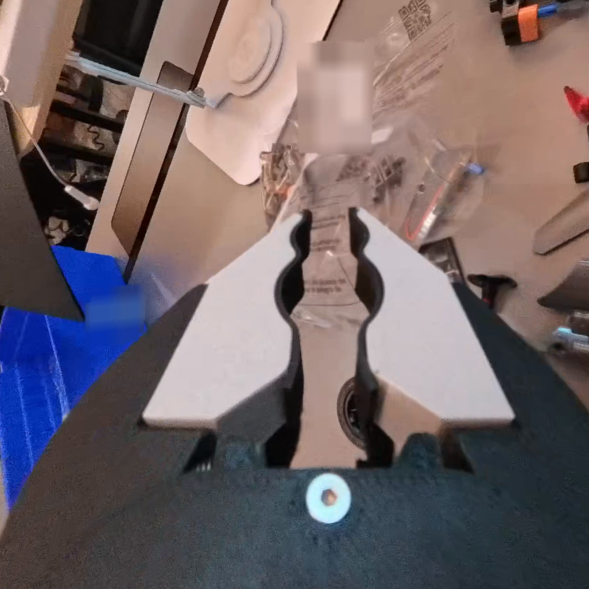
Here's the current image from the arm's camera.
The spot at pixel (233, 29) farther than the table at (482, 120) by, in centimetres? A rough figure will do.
16 cm

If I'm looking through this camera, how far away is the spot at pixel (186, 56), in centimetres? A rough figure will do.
42 cm

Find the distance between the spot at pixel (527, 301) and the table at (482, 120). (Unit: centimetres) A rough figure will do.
11 cm

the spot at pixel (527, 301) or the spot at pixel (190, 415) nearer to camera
the spot at pixel (190, 415)

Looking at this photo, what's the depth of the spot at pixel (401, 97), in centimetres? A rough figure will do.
22 cm

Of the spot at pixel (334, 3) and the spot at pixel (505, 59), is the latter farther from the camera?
no

